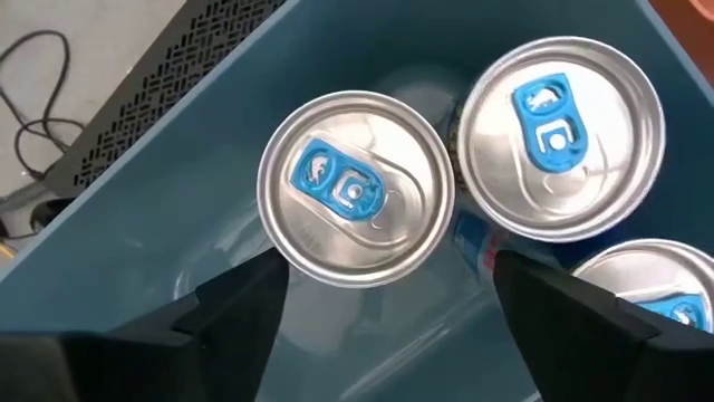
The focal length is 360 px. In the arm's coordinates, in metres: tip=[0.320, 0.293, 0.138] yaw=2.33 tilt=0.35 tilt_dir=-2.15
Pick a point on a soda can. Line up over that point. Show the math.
Soda can: at (355, 176)
Going straight down, the gripper lands at: (394, 267)
Gap right in the image ≈ -0.009 m
Gap up in the image ≈ 0.027 m
Image right, in the arm's axes = (cos(yaw), sin(yaw)) = (cos(2.33), sin(2.33)) = (-0.688, 0.725)
Image up, in the arm's axes = (-sin(yaw), cos(yaw)) = (-0.725, -0.688)
Move = gap right × image right + gap up × image up = -0.009 × (-0.688, 0.725) + 0.027 × (-0.725, -0.688) = (-0.013, -0.025) m
New position = tip + move = (0.320, 0.293) + (-0.013, -0.025) = (0.307, 0.268) m
Length of the move = √((-0.013)² + (-0.025)²) = 0.028 m
Lined up already (within 0.02 m)? 0.028 ≥ 0.02, so no
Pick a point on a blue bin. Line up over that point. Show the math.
Blue bin: at (405, 341)
Going straight down, the gripper lands at: (394, 267)
Gap right in the image ≈ 0.008 m
Gap up in the image ≈ -0.074 m
Image right, in the arm's axes = (cos(yaw), sin(yaw)) = (cos(2.33), sin(2.33)) = (-0.688, 0.725)
Image up, in the arm's axes = (-sin(yaw), cos(yaw)) = (-0.725, -0.688)
Move = gap right × image right + gap up × image up = 0.008 × (-0.688, 0.725) + (-0.074) × (-0.725, -0.688) = (0.048, 0.057) m
New position = tip + move = (0.320, 0.293) + (0.048, 0.057) = (0.368, 0.350) m
Length of the move = √(0.048² + 0.057²) = 0.075 m
Lined up already (within 0.02 m)? 0.075 ≥ 0.02, so no
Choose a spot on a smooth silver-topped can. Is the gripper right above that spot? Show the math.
Smooth silver-topped can: at (561, 133)
Going straight down, the gripper lands at: (394, 267)
Gap right in the image ≈ 0.042 m
Gap up in the image ≈ 0.037 m
Image right, in the arm's axes = (cos(yaw), sin(yaw)) = (cos(2.33), sin(2.33)) = (-0.688, 0.725)
Image up, in the arm's axes = (-sin(yaw), cos(yaw)) = (-0.725, -0.688)
Move = gap right × image right + gap up × image up = 0.042 × (-0.688, 0.725) + 0.037 × (-0.725, -0.688) = (-0.056, 0.005) m
New position = tip + move = (0.320, 0.293) + (-0.056, 0.005) = (0.264, 0.298) m
Length of the move = √((-0.056)² + 0.005²) = 0.056 m
Lined up (within 0.02 m)? 0.056 ≥ 0.02, so no
